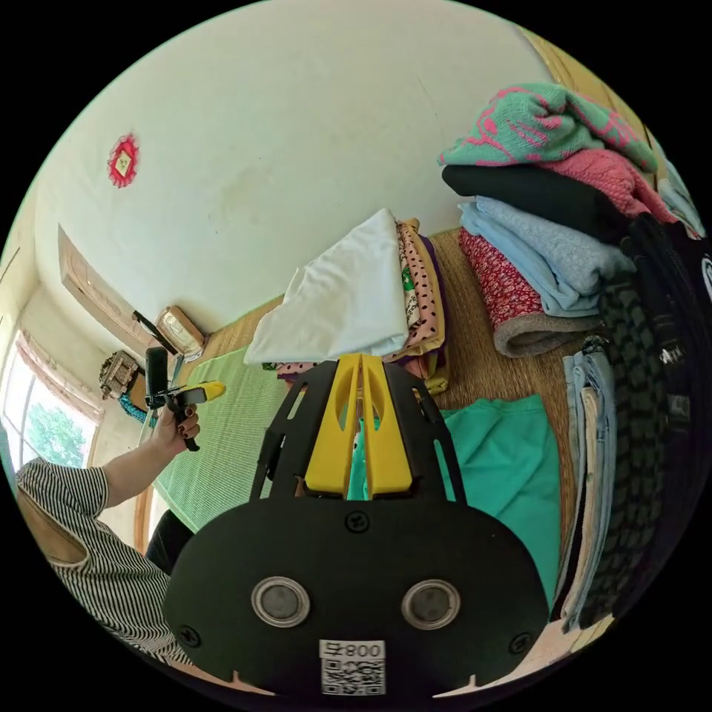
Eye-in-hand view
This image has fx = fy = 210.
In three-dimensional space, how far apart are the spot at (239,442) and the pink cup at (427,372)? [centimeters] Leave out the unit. Pink cup not visible.
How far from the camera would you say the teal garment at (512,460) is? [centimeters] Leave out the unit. 22.7
